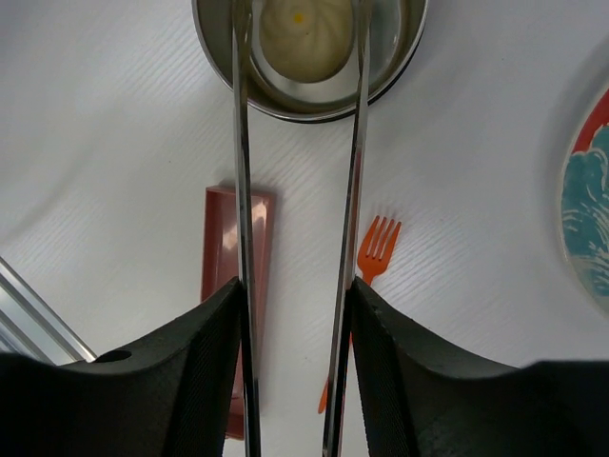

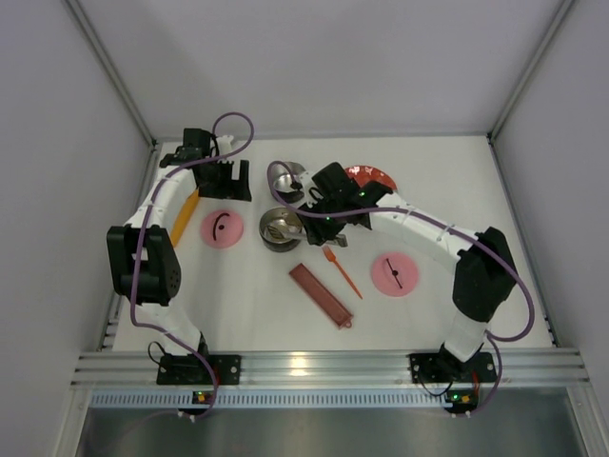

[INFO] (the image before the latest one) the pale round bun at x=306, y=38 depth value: 0.206m
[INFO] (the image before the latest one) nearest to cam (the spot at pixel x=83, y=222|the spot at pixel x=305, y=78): The spot at pixel x=305, y=78
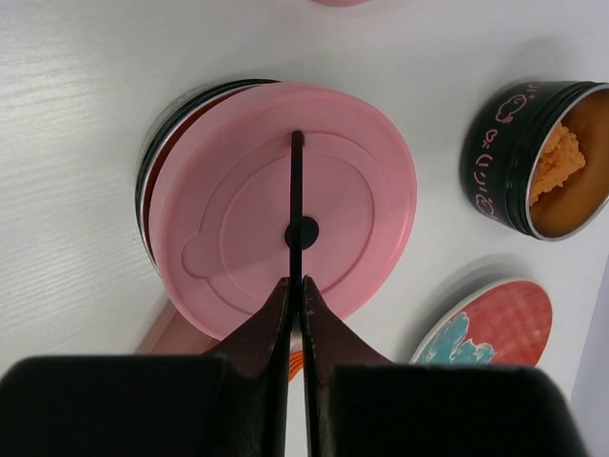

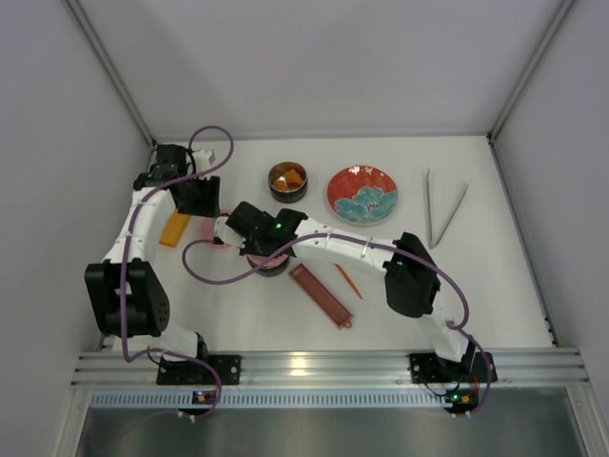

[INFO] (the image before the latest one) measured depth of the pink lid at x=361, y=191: 0.168m
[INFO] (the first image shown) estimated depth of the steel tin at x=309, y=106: 0.246m
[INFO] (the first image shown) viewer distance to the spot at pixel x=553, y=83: 0.226m
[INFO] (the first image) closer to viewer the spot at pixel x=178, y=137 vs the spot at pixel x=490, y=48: The spot at pixel x=490, y=48
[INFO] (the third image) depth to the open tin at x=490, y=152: 0.274m
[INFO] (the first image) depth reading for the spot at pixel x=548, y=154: 0.236m
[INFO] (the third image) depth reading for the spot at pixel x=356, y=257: 0.185m
